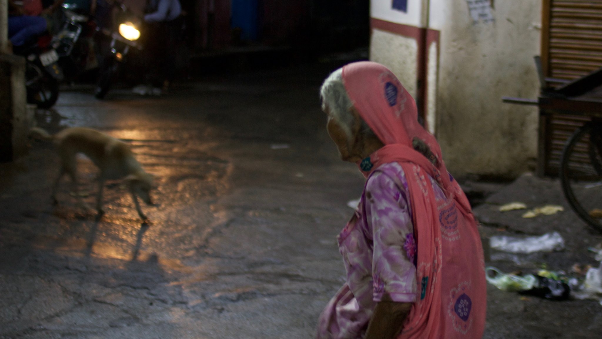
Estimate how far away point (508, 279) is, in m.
4.832
